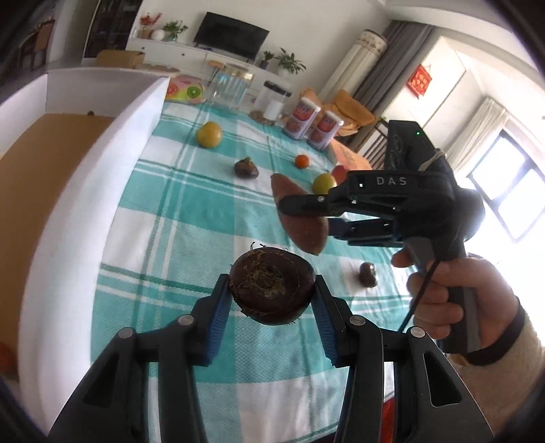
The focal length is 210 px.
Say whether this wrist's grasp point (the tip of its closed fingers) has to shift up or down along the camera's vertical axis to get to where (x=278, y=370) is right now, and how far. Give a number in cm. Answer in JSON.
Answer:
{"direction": "down", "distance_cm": 11.4}

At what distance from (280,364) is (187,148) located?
1.153 ft

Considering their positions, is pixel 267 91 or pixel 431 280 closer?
pixel 431 280

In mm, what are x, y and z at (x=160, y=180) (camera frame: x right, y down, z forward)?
(-153, -64, 262)

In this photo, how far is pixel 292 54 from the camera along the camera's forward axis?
207.6 cm

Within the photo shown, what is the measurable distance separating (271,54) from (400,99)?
172.1cm

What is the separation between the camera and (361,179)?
0.124 meters

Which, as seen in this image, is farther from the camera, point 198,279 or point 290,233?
point 198,279

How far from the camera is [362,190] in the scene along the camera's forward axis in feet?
0.400

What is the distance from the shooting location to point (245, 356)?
0.175 metres

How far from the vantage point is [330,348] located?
0.070 metres

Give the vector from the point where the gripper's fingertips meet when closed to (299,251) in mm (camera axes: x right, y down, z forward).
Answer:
(43, 3, 170)

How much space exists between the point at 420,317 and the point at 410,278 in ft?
0.115

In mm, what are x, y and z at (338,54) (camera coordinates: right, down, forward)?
(944, -2362, 2067)

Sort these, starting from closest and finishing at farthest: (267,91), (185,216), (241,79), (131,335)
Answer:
(131,335)
(185,216)
(241,79)
(267,91)

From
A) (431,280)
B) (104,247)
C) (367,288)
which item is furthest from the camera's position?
(367,288)

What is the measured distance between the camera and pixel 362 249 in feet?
1.276

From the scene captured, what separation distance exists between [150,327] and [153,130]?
1.064ft

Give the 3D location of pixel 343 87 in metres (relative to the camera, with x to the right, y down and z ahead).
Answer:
(0.957, -1.791, 2.174)

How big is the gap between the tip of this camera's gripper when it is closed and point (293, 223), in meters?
0.064

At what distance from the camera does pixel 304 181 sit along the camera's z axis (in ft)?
1.447

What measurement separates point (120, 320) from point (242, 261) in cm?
14.2

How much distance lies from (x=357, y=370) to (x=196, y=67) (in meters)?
2.975

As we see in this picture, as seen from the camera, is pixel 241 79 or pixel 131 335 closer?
pixel 131 335

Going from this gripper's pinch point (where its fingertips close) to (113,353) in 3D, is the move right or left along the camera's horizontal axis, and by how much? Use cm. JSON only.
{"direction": "left", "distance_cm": 5.6}

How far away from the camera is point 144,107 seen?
0.199 meters

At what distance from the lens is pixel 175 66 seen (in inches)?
75.31
